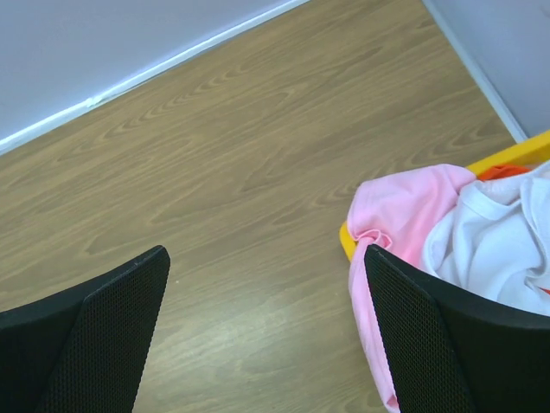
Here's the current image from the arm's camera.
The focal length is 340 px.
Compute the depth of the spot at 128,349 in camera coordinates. About 0.110 metres.
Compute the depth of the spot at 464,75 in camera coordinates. About 0.399 metres.
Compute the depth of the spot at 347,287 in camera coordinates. About 0.365 metres.
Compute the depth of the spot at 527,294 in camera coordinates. About 0.223 metres.
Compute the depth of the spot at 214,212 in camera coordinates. About 0.438 metres.
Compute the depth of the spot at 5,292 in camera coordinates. About 0.494 metres.
